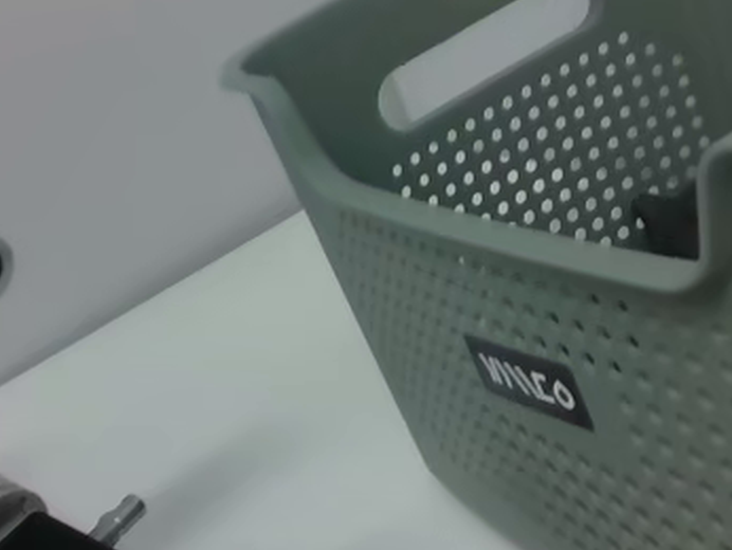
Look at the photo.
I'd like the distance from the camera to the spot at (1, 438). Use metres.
0.763
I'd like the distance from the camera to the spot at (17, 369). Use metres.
0.883
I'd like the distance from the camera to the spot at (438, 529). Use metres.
0.514
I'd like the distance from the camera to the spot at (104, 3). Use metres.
0.854
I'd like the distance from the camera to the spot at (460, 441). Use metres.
0.463
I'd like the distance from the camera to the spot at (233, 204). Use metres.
0.930
